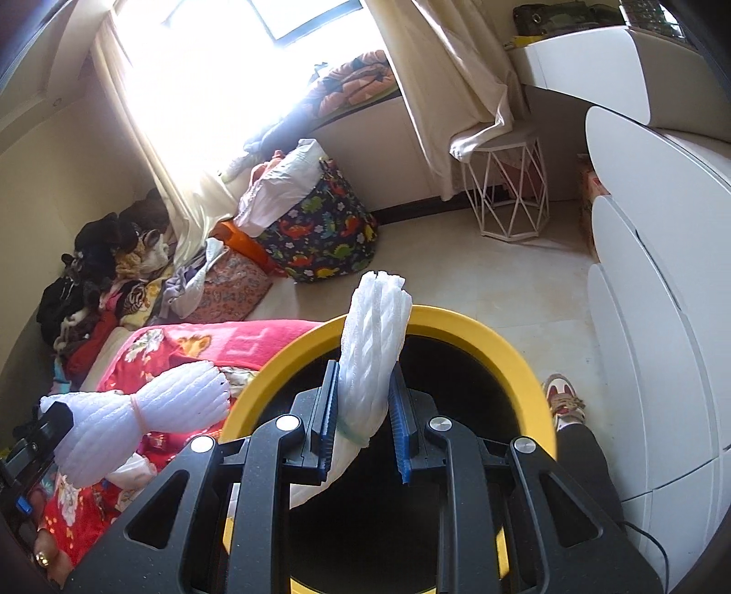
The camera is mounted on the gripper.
Question: I'd like the distance from the camera to the surface at (x=521, y=226). Use centimetres.
Answer: 101.5

Question: Along the viewing direction, how far away is the surface at (x=512, y=448)? Use centimetres.
Answer: 6.5

Question: What distance separates the surface at (x=419, y=429) from the camera? Use centimetres.
Answer: 8.0

Question: What is the distance between the camera and the surface at (x=542, y=164)? Use centimetres.
Answer: 79.5

Question: The surface at (x=245, y=502) — depth? Use centimetres.
Answer: 4.7

Question: Estimate the camera's range to the surface at (x=379, y=153). Use centimetres.
Answer: 122.5

Question: Estimate the camera's range to the surface at (x=147, y=247). Use centimetres.
Answer: 138.8

